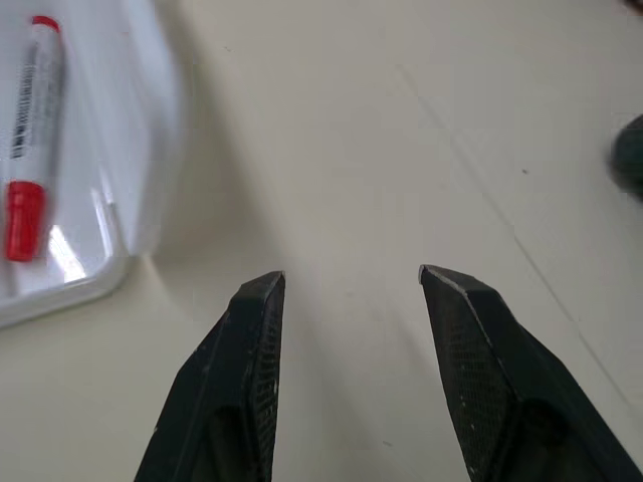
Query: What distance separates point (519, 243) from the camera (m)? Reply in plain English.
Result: It's about 0.224 m away.
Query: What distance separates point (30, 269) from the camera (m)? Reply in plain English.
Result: It's about 0.160 m away.
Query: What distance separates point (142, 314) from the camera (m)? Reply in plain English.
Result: It's about 0.163 m away.
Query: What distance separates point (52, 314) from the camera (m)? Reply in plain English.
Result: It's about 0.157 m away.
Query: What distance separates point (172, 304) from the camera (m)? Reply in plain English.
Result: It's about 0.166 m away.
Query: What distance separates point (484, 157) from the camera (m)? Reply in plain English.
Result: It's about 0.244 m away.
